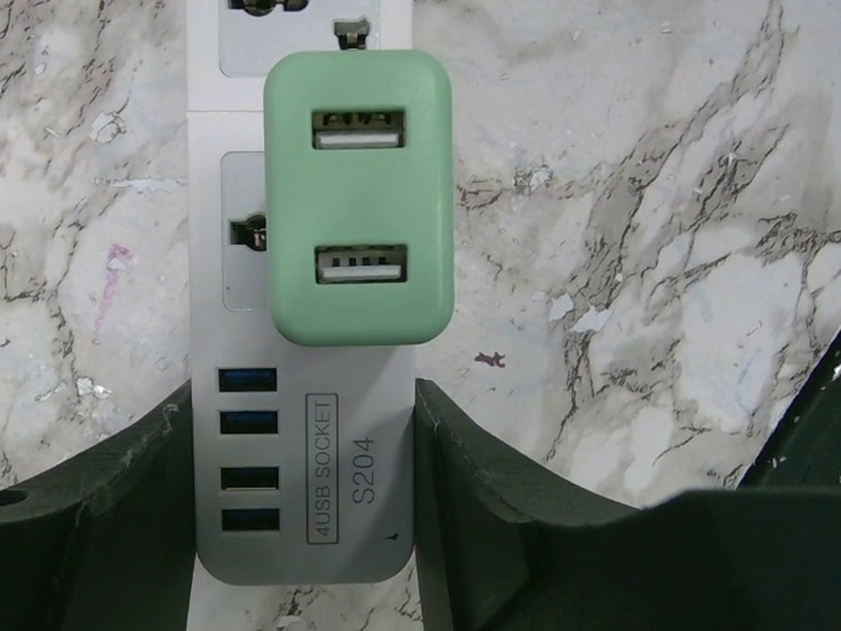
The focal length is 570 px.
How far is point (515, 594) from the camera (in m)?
0.063
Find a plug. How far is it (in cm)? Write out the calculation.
Pixel: (360, 237)
Opposite edges: (357, 52), (361, 345)
Size in the image = √((361 - 357)² + (345 - 52)²) = 293 px
Real size ≈ 4.4 cm
Distance from the camera = focal length · real size / size in the image = 570 · 4.4 / 293 = 8.6 cm
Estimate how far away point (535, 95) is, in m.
0.162
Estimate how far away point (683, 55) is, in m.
0.167
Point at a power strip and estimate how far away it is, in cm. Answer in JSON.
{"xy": [301, 410], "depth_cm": 12.4}
